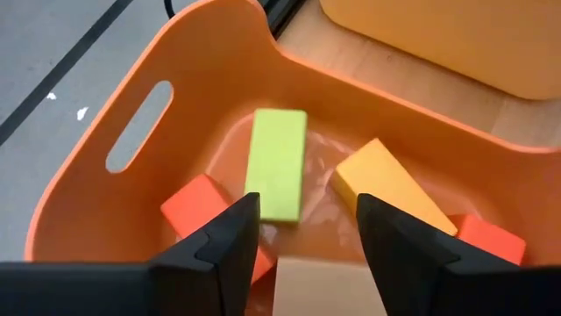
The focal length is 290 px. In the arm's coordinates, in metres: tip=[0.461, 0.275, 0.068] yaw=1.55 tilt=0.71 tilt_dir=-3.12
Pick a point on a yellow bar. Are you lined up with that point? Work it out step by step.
Yellow bar: pixel (390, 184)
Going straight down, the gripper lands at: (304, 230)
Error right in the picture ≈ 0.043 m
Error up in the picture ≈ 0.019 m
Picture right, in the arm's axes = (cos(yaw), sin(yaw)) = (cos(1.55), sin(1.55)) = (0.021, 1.000)
Picture up, in the arm's axes = (-sin(yaw), cos(yaw)) = (-1.000, 0.021)
Move = error right × picture right + error up × picture up = 0.043 × (0.021, 1.000) + 0.019 × (-1.000, 0.021) = (-0.018, 0.043) m
Target = tip + move = (0.461, 0.275) + (-0.018, 0.043) = (0.443, 0.318) m
Distance to move = √((-0.018)² + 0.043²) = 0.047 m
Lined up (within 0.02 m)? 0.047 ≥ 0.02, so no
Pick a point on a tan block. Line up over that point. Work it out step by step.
Tan block: pixel (311, 285)
Going straight down, the gripper lands at: (304, 230)
Error right in the picture ≈ 0.002 m
Error up in the picture ≈ -0.028 m
Picture right, in the arm's axes = (cos(yaw), sin(yaw)) = (cos(1.55), sin(1.55)) = (0.021, 1.000)
Picture up, in the arm's axes = (-sin(yaw), cos(yaw)) = (-1.000, 0.021)
Move = error right × picture right + error up × picture up = 0.002 × (0.021, 1.000) + (-0.028) × (-1.000, 0.021) = (0.028, 0.001) m
Target = tip + move = (0.461, 0.275) + (0.028, 0.001) = (0.489, 0.276) m
Distance to move = √(0.028² + 0.001²) = 0.028 m
Lined up before the move (within 0.02 m)? 0.028 ≥ 0.02, so no
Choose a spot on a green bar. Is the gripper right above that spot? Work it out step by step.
Green bar: pixel (276, 163)
Going straight down, the gripper lands at: (304, 230)
Error right in the picture ≈ -0.015 m
Error up in the picture ≈ 0.031 m
Picture right, in the arm's axes = (cos(yaw), sin(yaw)) = (cos(1.55), sin(1.55)) = (0.021, 1.000)
Picture up, in the arm's axes = (-sin(yaw), cos(yaw)) = (-1.000, 0.021)
Move = error right × picture right + error up × picture up = -0.015 × (0.021, 1.000) + 0.031 × (-1.000, 0.021) = (-0.031, -0.014) m
Target = tip + move = (0.461, 0.275) + (-0.031, -0.014) = (0.430, 0.261) m
Distance to move = √((-0.031)² + (-0.014)²) = 0.034 m
Lined up (within 0.02 m)? 0.034 ≥ 0.02, so no
